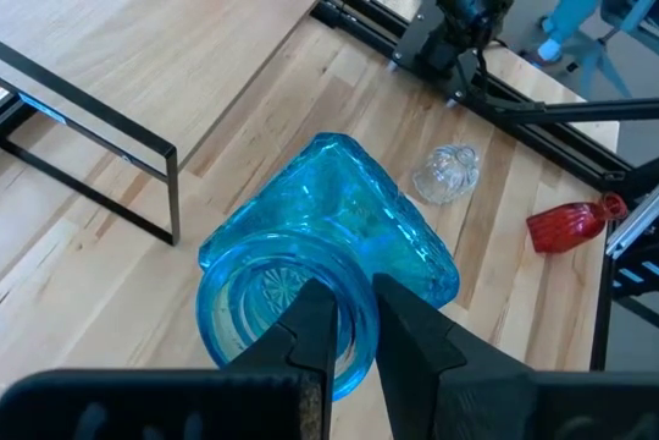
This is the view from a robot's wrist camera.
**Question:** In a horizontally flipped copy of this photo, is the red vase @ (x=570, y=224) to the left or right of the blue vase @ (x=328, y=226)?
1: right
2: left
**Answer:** 2

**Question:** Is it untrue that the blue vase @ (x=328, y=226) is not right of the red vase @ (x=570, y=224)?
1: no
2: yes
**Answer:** 1

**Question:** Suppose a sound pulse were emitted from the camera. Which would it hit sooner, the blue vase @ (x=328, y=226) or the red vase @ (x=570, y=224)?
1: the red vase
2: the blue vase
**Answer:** 2

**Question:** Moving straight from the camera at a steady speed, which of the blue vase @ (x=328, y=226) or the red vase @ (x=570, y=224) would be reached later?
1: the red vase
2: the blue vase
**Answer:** 1

